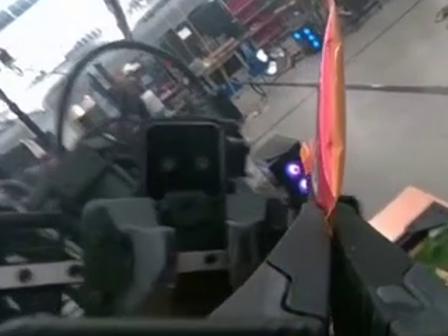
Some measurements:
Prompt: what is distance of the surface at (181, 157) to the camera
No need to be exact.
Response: It's about 0.25 meters away.

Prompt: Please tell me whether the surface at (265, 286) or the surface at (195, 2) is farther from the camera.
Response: The surface at (195, 2) is farther.

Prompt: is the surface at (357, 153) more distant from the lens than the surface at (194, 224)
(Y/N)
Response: Y

